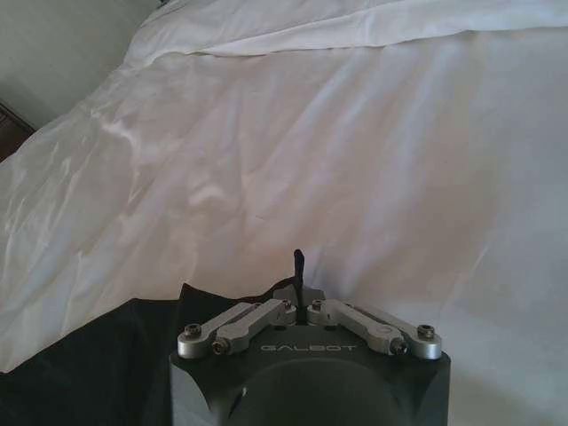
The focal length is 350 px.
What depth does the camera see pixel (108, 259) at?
371 millimetres
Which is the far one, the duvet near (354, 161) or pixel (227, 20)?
pixel (227, 20)
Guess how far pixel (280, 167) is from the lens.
317 millimetres
